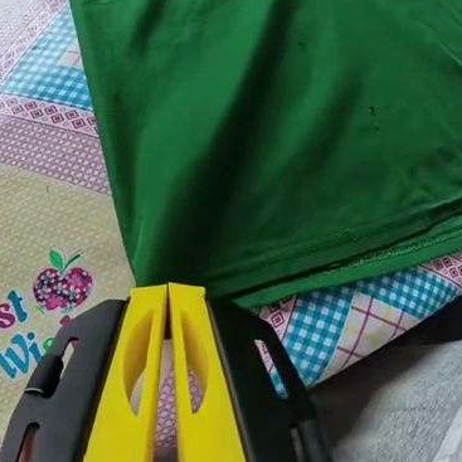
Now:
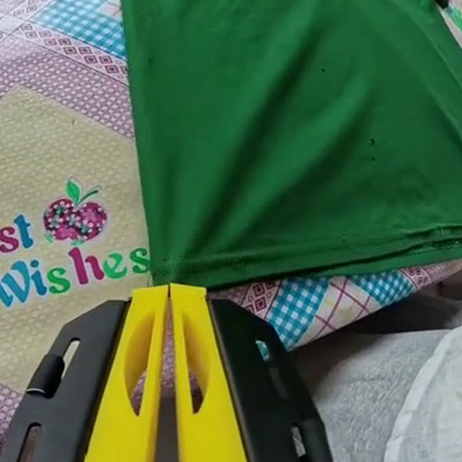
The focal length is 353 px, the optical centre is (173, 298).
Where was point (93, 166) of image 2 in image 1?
[72, 230]
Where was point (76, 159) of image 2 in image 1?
[55, 226]
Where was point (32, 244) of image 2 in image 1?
[26, 317]
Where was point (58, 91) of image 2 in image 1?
[30, 159]
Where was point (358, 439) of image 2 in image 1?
out of view
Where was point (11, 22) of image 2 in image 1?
out of view
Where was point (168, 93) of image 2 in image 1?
[138, 134]
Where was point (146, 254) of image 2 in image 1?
hidden
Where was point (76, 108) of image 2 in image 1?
[49, 173]
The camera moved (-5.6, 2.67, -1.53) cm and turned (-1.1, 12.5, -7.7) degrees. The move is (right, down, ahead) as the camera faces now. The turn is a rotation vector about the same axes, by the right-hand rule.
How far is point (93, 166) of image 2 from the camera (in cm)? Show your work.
Same point in image 1: (72, 230)
Lens distortion: too large to triangulate
Depth ≈ 22.8 cm
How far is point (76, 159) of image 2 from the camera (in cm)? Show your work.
Same point in image 1: (55, 226)
Lens distortion: too large to triangulate
Depth ≈ 22.5 cm
